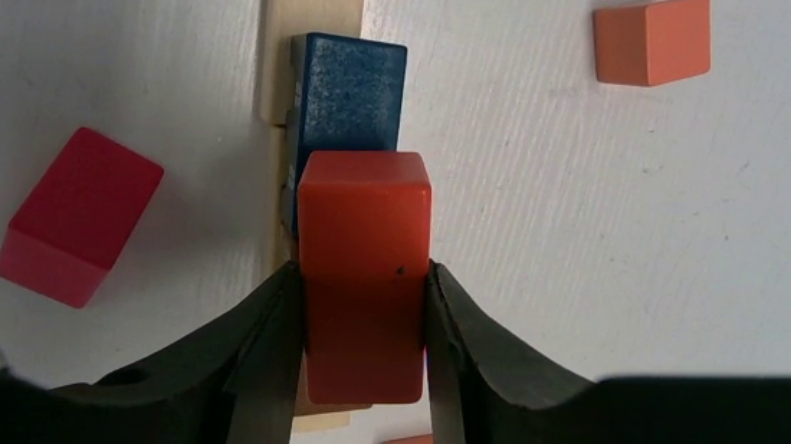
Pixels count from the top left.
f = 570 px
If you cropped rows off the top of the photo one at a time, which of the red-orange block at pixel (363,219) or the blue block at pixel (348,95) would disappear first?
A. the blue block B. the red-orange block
A
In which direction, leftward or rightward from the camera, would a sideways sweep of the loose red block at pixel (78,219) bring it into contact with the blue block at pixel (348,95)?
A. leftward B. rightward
B
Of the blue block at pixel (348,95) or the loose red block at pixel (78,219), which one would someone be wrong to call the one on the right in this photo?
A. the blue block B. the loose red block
B
